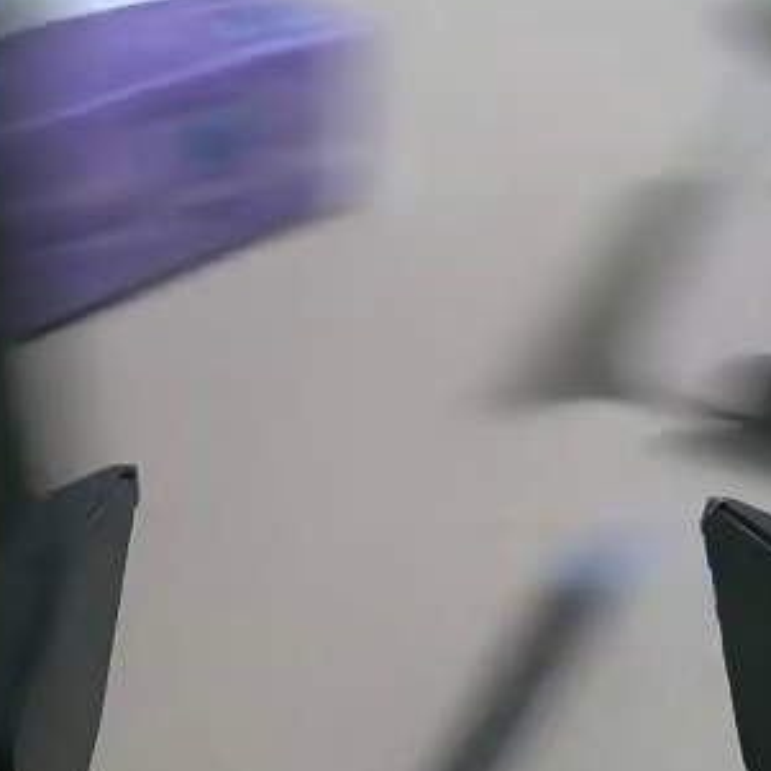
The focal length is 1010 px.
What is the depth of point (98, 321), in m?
0.305
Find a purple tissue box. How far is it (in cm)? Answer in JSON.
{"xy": [165, 129], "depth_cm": 28.1}
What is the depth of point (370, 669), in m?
0.213
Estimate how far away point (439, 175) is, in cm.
36.6
